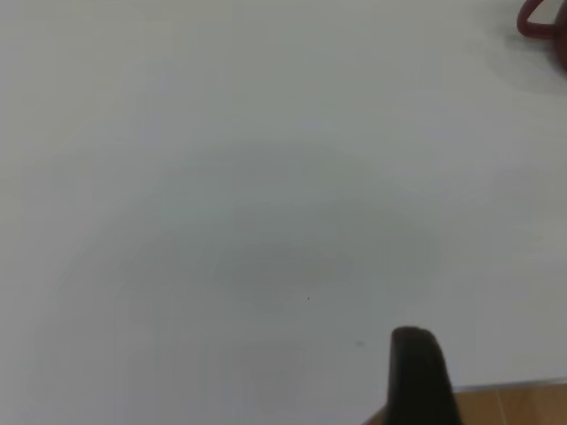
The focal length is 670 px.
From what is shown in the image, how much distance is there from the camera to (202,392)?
465 mm

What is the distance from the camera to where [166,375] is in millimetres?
471

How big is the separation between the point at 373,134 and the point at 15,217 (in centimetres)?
29.0

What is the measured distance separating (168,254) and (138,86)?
160 millimetres

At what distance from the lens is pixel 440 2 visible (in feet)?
2.021

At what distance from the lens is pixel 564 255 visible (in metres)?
0.504

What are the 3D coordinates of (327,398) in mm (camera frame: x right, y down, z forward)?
(30, 129, 461)

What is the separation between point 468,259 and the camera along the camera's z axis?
1.654 ft

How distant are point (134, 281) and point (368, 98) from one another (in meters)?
0.246

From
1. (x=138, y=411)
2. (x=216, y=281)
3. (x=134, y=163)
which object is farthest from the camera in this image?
(x=134, y=163)

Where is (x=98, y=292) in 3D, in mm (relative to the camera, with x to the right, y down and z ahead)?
(-136, 59, 500)

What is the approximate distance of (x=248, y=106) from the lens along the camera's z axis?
570mm

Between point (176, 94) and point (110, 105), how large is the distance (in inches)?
2.17

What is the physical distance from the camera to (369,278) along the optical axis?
1.638 ft

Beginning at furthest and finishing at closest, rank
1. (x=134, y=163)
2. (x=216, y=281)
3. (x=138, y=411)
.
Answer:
1. (x=134, y=163)
2. (x=216, y=281)
3. (x=138, y=411)

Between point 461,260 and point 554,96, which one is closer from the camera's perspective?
point 461,260

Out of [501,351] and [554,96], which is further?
[554,96]

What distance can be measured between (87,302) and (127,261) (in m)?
0.040

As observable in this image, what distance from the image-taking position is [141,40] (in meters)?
0.603

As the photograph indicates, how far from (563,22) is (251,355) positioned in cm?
37.8

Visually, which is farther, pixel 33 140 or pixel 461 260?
pixel 33 140

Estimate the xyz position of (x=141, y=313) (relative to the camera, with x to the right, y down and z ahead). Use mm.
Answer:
(-103, 73, 492)

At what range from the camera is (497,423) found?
1349 mm
